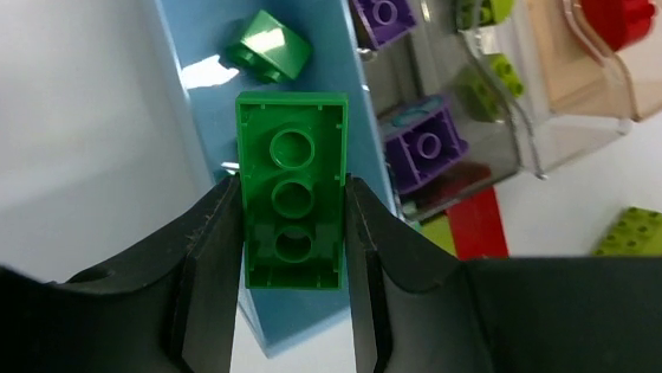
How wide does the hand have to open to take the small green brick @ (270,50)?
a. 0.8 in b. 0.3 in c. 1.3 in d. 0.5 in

c.

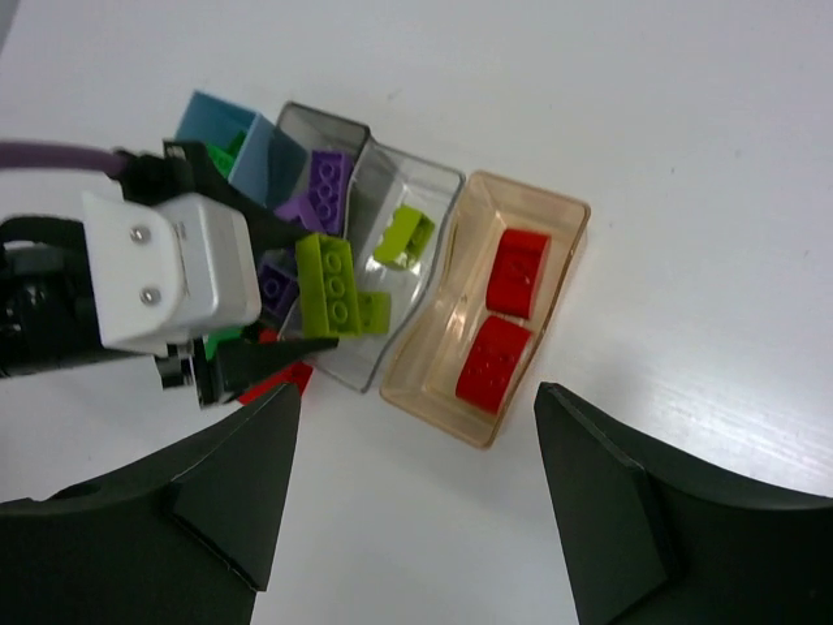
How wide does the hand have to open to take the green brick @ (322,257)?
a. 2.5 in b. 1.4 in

b.

